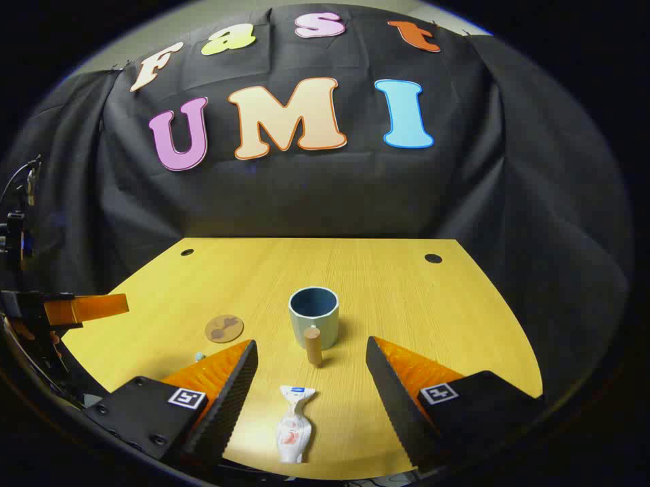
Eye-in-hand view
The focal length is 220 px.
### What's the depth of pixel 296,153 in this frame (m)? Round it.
The depth is 0.67m.

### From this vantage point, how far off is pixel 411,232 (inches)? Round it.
It's about 32in away.

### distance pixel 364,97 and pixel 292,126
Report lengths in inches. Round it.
About 11in.

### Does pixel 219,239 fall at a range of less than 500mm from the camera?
no

